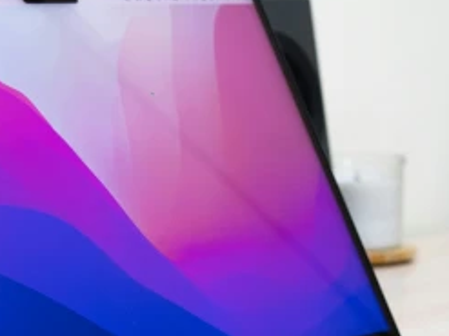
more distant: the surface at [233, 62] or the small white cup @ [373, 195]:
The small white cup @ [373, 195].
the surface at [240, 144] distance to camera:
131 centimeters.
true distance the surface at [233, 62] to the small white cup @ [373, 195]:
52 centimeters.
